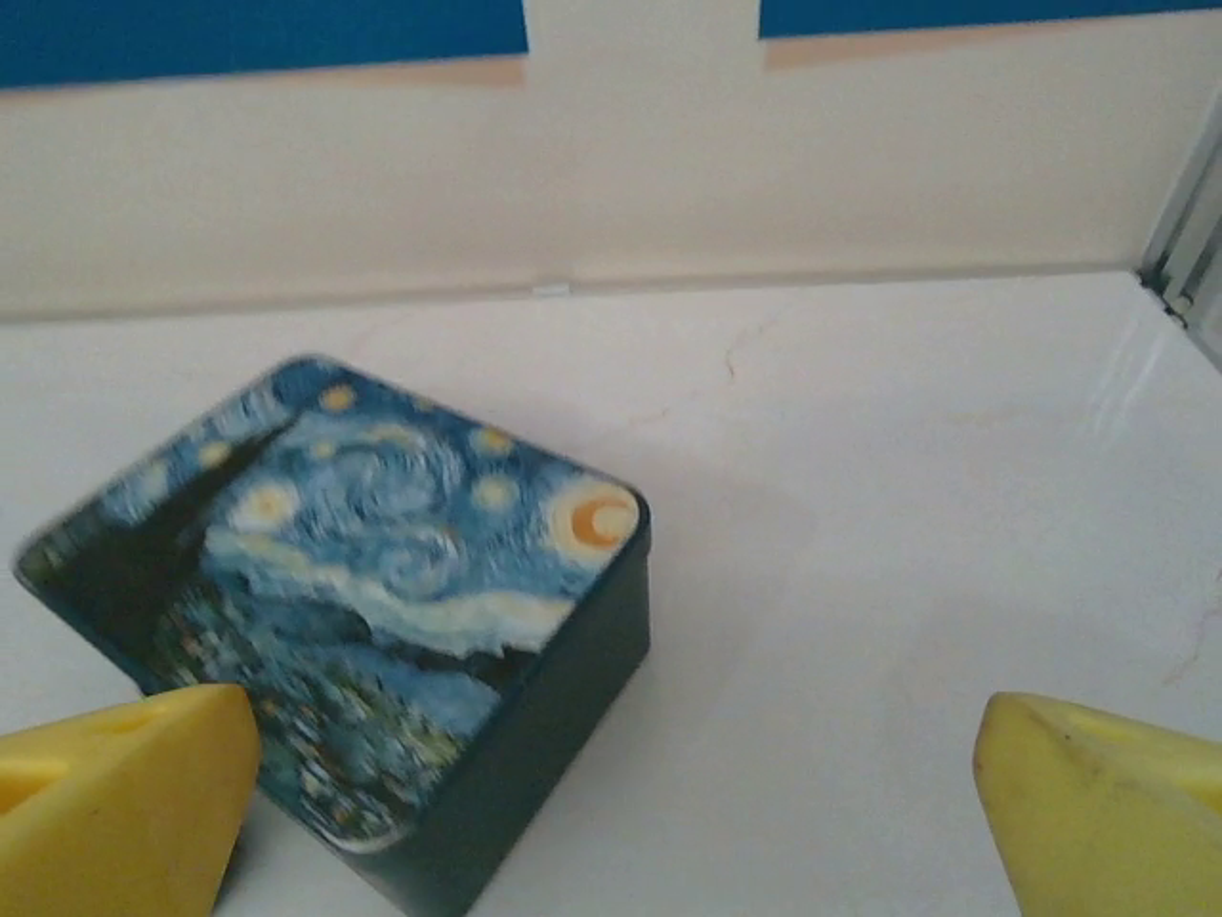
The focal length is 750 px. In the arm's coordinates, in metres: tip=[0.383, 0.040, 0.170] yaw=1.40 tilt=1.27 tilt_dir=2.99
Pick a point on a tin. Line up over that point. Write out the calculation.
Tin: at (363, 574)
Spot straight below the gripper: below the picture
Offset right in the picture ≈ -0.081 m
Offset up in the picture ≈ 0.094 m
Picture right, in the arm's axes = (cos(yaw), sin(yaw)) = (cos(1.40), sin(1.40)) = (0.170, 0.985)
Picture up, in the arm's axes = (-sin(yaw), cos(yaw)) = (-0.985, 0.170)
Move = offset right * picture right + offset up * picture up = -0.081 * (0.170, 0.985) + 0.094 * (-0.985, 0.170) = (-0.106, -0.064) m
Goal = tip + move = (0.383, 0.040) + (-0.106, -0.064) = (0.277, -0.024) m
Distance to move = sqrt((-0.106)^2 + (-0.064)^2) = 0.124 m
Lined up to begin with (within 0.02 m)? 0.124 >= 0.02, so no
